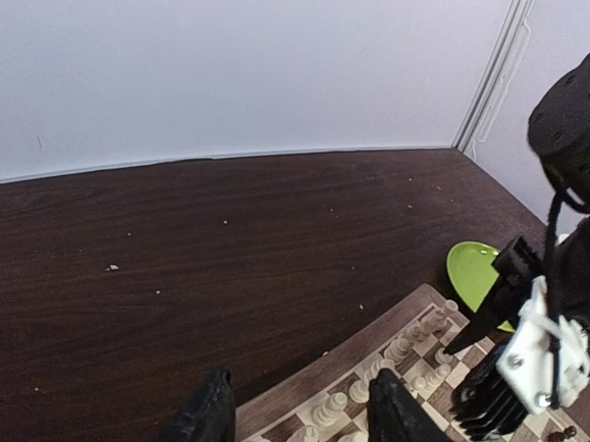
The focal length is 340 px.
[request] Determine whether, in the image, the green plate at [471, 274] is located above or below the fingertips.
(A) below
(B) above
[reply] B
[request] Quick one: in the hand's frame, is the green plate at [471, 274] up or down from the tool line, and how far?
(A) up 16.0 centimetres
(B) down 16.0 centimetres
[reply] B
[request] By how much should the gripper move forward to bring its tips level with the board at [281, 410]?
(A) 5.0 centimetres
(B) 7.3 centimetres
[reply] B
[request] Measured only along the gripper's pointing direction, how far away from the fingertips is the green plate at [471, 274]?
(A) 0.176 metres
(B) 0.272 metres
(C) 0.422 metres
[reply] B
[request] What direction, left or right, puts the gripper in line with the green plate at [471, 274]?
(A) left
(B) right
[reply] B
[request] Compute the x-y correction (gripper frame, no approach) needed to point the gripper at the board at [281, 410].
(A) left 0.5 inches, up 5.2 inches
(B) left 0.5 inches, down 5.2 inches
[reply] B
